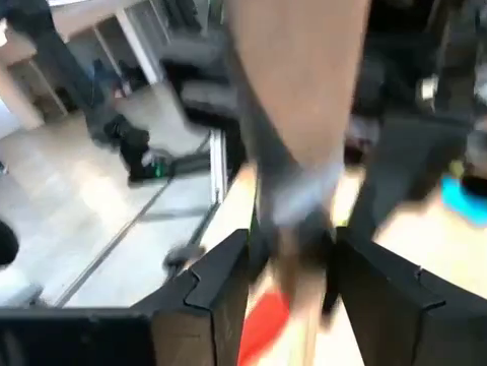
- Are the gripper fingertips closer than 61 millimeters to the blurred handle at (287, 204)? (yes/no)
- Yes.
